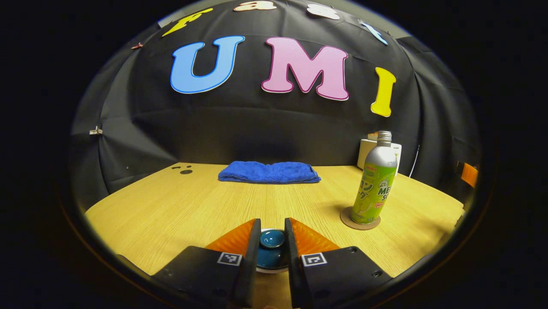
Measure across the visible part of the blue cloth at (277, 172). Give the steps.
Real size ≈ 32.8 cm
Edge pixels: (221, 171), (317, 173)
Size in the image = √((317 - 221)² + (173 - 171)²) = 96 px
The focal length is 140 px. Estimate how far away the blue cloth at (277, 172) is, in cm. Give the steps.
Distance = focal length · real size / size in the image = 140 · 32.8 / 96 = 47.8 cm
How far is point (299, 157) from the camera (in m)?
0.616
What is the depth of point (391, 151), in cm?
16.9
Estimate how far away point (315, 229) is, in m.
0.209
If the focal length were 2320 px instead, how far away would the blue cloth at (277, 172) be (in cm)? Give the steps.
Distance = focal length · real size / size in the image = 2320 · 32.8 / 96 = 792.7 cm
